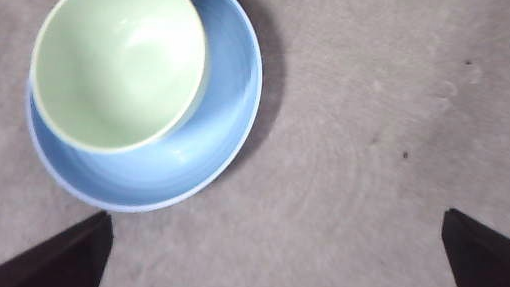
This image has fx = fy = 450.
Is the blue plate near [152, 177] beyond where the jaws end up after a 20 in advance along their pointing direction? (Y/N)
N
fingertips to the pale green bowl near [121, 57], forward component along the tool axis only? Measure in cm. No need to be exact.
about 26 cm
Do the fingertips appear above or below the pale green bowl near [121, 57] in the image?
below
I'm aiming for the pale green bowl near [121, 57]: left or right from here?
left
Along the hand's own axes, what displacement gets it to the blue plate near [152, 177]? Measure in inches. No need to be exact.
left: 4 in / down: 4 in / forward: 8 in
